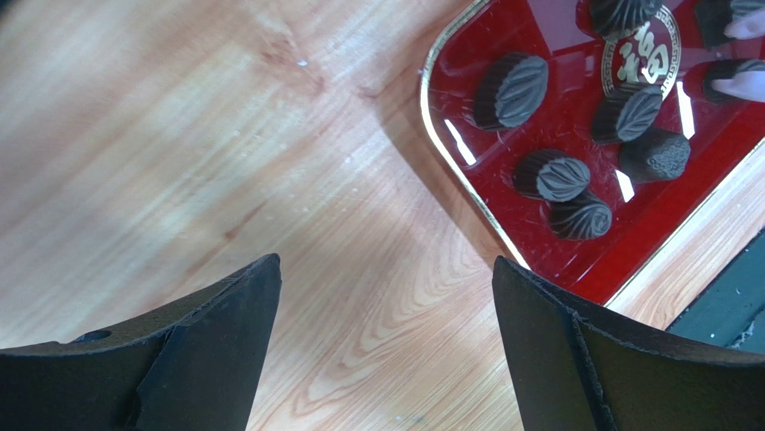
Q1. Which way should the red tray located at (540, 27) slide to get closer to the centre of the photo, left or right?
A1. Left

Q2. Should a person facing the camera turn left to look at the red tray located at (540, 27)?
A2. Yes

